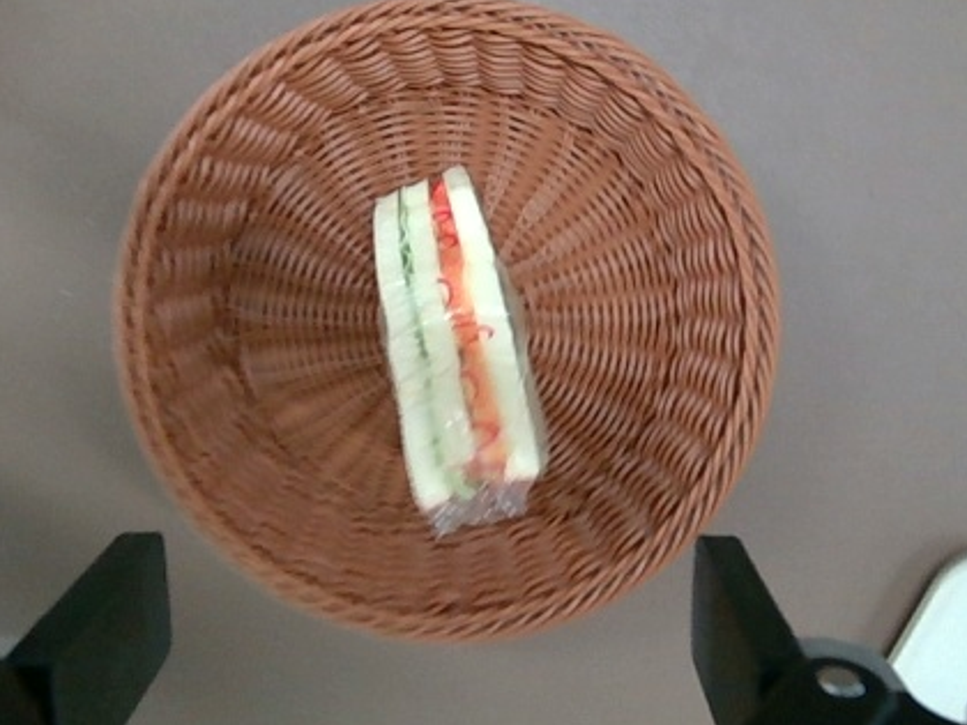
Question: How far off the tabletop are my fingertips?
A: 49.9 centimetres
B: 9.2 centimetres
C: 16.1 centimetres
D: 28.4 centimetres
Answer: D

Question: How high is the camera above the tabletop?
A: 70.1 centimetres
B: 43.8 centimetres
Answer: B

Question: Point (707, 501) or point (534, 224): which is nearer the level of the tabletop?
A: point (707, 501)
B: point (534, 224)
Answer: B

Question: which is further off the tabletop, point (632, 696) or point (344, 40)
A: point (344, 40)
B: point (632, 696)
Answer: A

